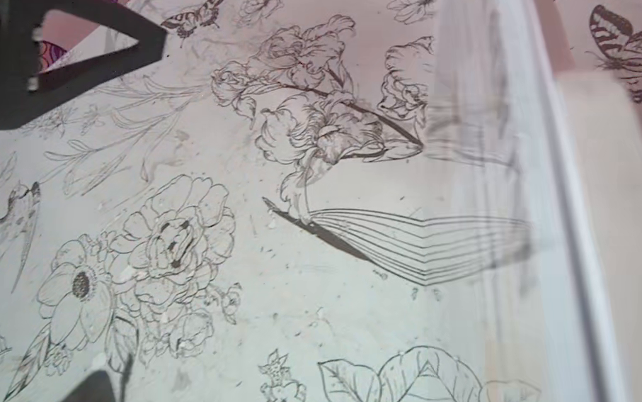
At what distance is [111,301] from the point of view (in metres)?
0.364

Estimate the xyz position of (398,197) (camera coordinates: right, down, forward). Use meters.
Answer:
(0.050, -0.004, 0.312)

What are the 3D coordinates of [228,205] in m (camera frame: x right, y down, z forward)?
(-0.069, 0.001, 0.363)

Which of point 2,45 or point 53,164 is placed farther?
point 53,164

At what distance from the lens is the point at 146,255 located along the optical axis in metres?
0.372

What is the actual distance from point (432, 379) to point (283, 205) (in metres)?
0.146

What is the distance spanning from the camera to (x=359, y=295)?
0.960 feet

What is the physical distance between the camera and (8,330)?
39.0cm

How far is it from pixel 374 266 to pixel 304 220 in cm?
6.0

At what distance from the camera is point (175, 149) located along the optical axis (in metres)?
0.416

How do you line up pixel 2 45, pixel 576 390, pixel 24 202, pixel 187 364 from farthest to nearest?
pixel 24 202 → pixel 187 364 → pixel 2 45 → pixel 576 390

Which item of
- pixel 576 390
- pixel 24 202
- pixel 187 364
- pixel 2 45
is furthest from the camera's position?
pixel 24 202

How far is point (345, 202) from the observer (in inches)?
12.80

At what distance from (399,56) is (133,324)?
0.876ft

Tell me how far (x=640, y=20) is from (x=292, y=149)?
0.827ft

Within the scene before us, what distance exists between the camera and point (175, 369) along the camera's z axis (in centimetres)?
31.8

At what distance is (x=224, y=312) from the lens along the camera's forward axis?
323 millimetres

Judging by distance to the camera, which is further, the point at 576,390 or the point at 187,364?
the point at 187,364

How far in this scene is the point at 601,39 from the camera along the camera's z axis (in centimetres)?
30.6

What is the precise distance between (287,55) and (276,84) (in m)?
0.032

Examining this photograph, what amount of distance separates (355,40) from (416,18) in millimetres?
54

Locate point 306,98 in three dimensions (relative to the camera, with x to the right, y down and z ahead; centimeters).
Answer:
(-1.1, -8.0, 38.5)

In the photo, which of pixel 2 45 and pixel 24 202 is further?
pixel 24 202
